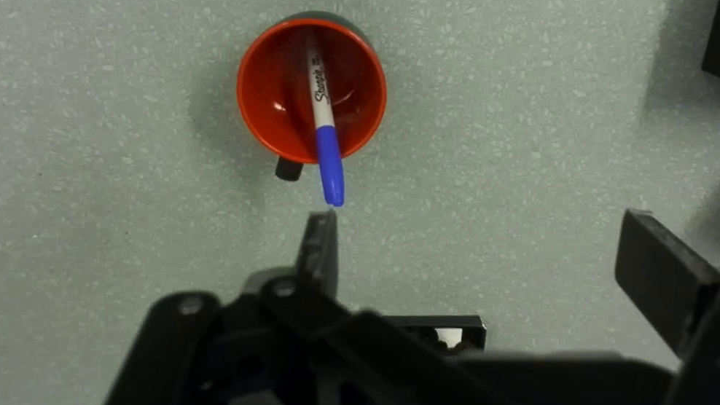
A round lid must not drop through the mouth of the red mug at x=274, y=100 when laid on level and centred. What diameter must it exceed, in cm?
8.3
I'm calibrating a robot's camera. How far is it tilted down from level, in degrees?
63
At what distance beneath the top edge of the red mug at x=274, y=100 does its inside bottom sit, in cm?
7.9
